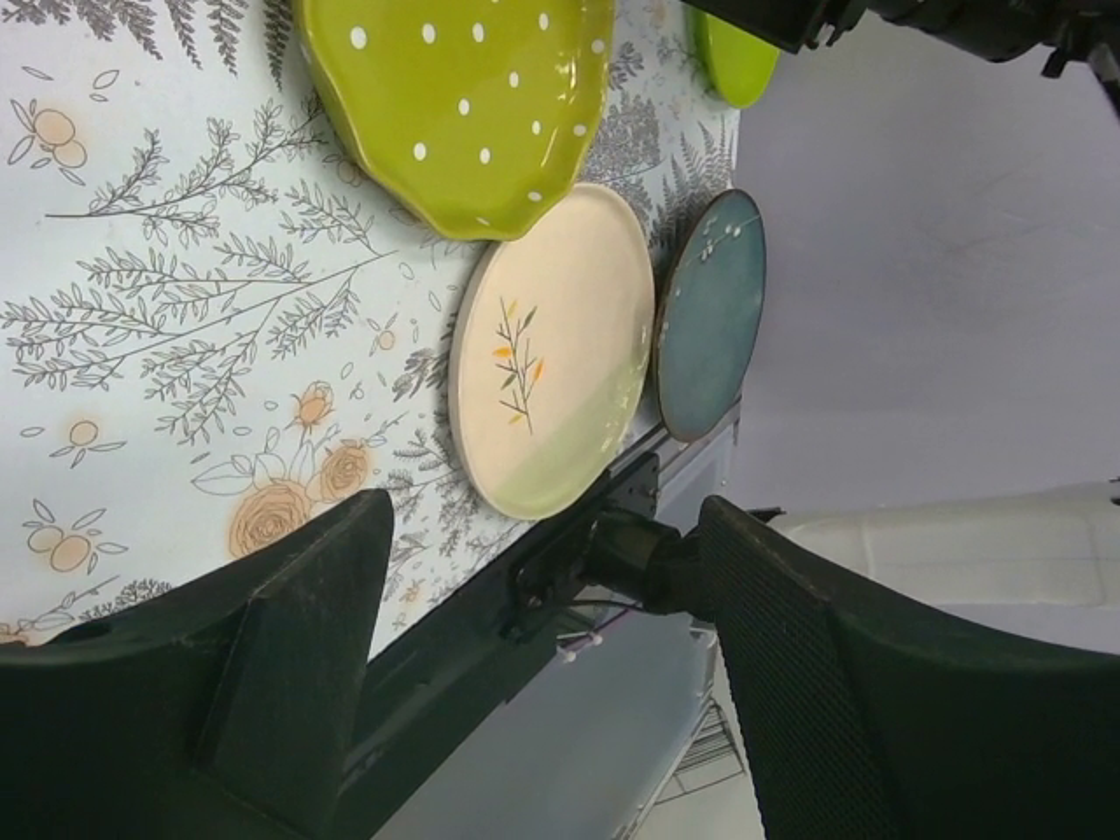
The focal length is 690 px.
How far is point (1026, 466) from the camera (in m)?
0.602
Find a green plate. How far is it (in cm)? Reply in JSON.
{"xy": [464, 104], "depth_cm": 31.5}
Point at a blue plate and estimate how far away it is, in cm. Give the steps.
Pixel: (709, 315)
Endpoints: (682, 440), (737, 190)
Size in the image = √((737 - 682)² + (440 - 190)²) = 256 px
Actual size ≈ 20.7 cm
Distance = focal length × actual size / size in the image = 690 × 20.7 / 256 = 55.8 cm
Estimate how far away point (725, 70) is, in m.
0.506
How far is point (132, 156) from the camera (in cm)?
21.6
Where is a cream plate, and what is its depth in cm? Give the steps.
Pixel: (550, 350)
Endpoints: (517, 517), (583, 184)
Size in the image = √((583 - 517)² + (517 - 184)²) = 339 px
Actual size ≈ 20.5 cm
Distance = focal length × actual size / size in the image = 690 × 20.5 / 339 = 41.7 cm
